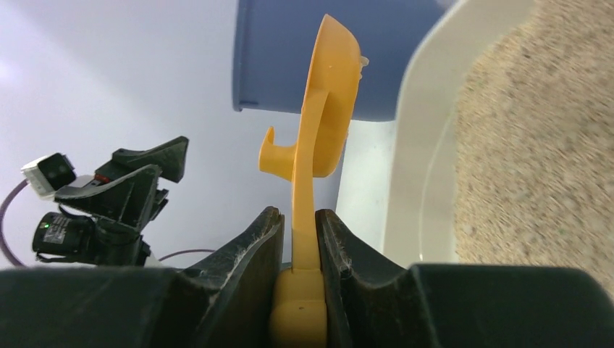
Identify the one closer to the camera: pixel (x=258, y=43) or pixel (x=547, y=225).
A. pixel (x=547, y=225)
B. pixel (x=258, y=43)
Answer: A.
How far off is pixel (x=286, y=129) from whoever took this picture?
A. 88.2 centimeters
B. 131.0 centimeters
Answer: A.
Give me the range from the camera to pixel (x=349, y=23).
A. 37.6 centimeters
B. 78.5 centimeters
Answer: A.
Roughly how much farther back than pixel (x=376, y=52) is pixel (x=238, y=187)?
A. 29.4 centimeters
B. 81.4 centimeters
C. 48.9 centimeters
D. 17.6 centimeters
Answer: C.
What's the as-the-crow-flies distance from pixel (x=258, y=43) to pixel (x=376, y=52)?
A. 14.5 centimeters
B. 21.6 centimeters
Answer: A.
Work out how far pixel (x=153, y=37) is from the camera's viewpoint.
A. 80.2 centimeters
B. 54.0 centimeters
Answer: A.
